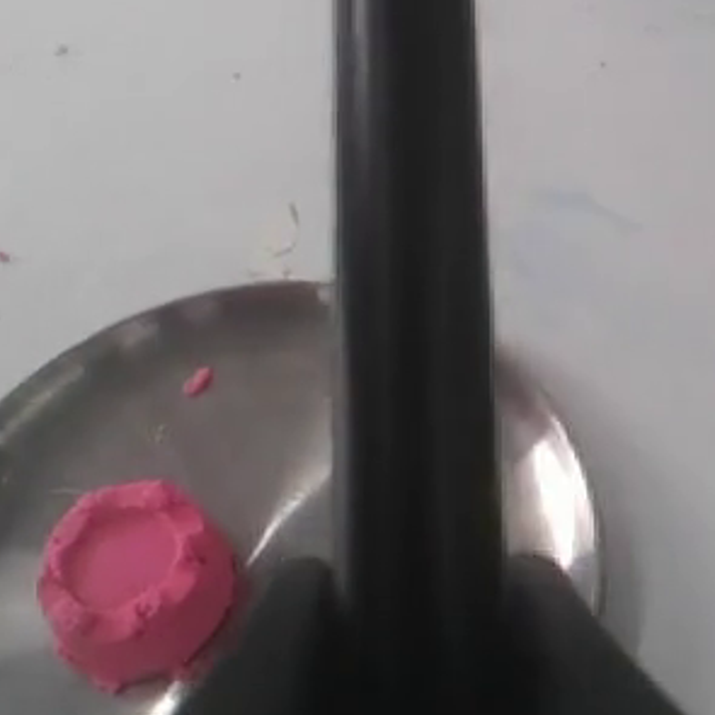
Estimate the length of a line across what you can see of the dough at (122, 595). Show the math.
Physical span: about 6.6 cm
Endpoints: (62, 656), (204, 513)
Span in the image = sqrt((204 - 62)^2 + (656 - 513)^2) = 202 px
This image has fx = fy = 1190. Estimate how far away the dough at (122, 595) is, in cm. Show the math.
Distance from the camera = focal length * physical span / span in the image = 1190 * 6.6 / 202 = 38.9 cm
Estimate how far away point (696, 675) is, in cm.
38.5
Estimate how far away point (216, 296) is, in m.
0.50
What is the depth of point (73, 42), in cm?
66.6
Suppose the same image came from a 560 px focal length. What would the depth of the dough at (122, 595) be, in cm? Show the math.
Distance from the camera = focal length * physical span / span in the image = 560 * 6.6 / 202 = 18.3 cm
